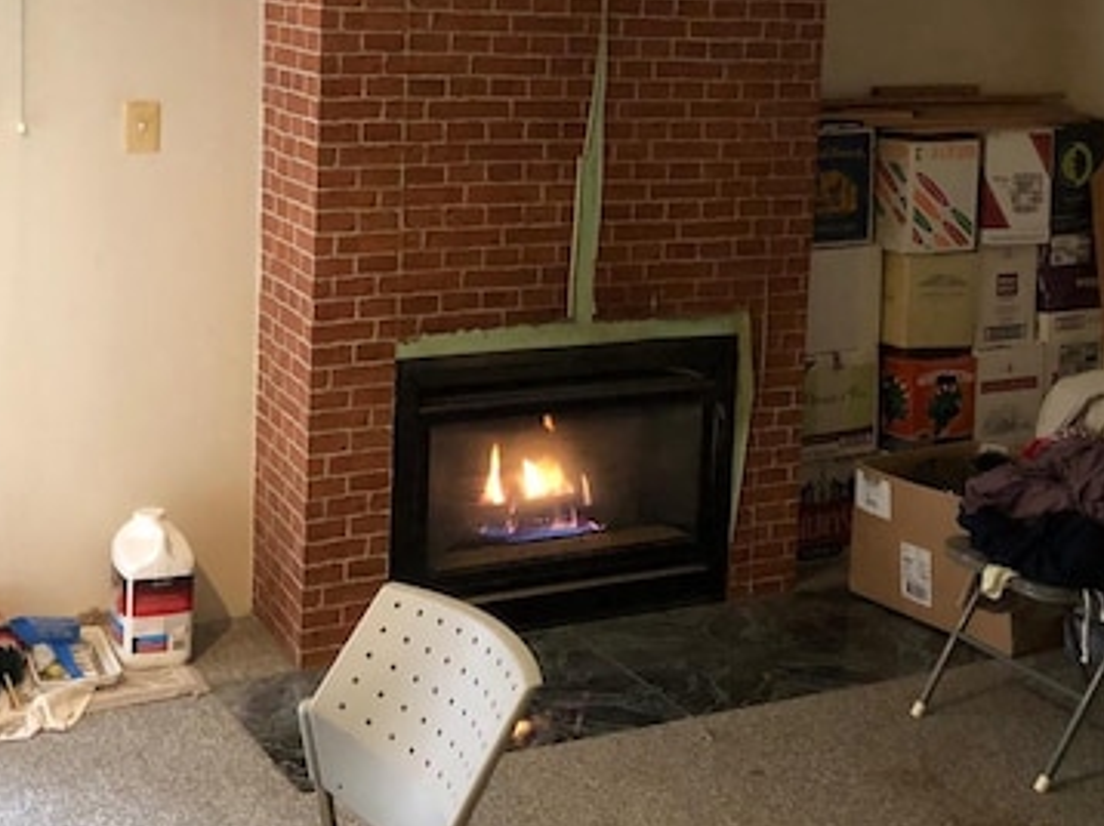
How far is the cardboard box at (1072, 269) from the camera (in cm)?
544.5
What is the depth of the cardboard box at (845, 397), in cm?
515.6
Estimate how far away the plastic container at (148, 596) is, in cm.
416.4
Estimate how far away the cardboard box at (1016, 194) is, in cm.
527.0
